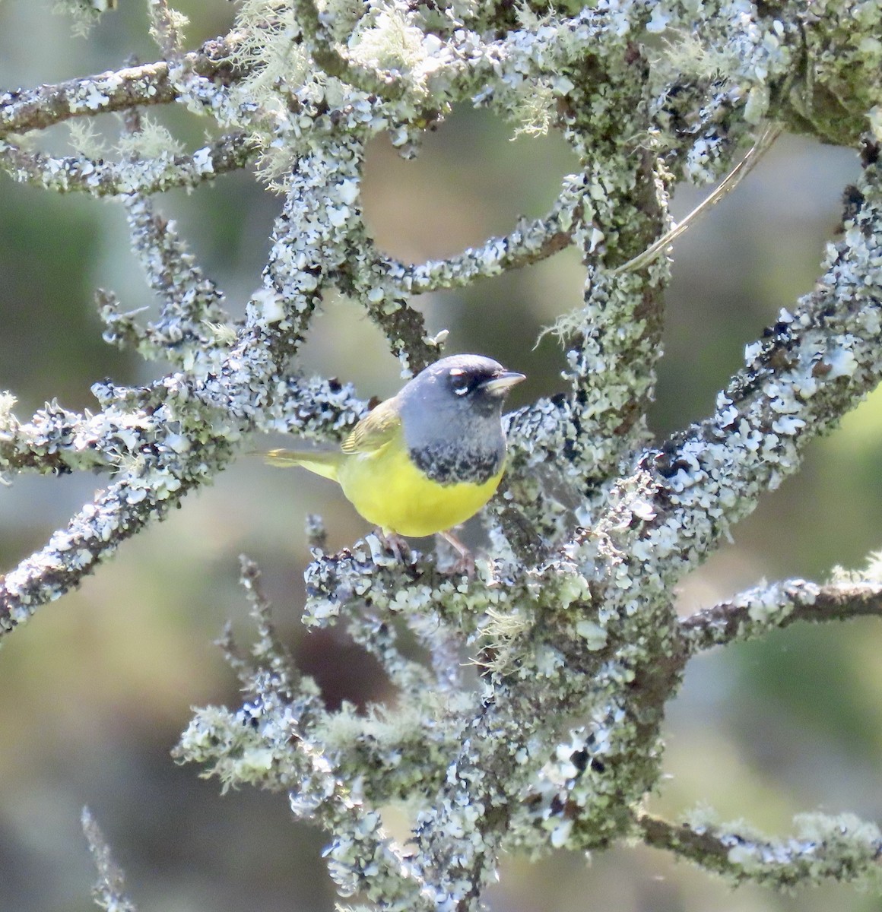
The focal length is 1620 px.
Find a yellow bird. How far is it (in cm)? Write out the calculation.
Position in the image: (423, 450)
Opposite edges: (348, 498), (524, 378)
Apparent size = sqrt((524 - 348)**2 + (498 - 378)**2) = 213 px
Physical size ~ 7.7 cm
Depth = focal length * physical size / apparent size = 1620 * 7.7 / 213 = 58.6 cm
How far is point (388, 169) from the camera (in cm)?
85.4
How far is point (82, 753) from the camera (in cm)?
86.2
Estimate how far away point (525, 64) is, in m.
0.467
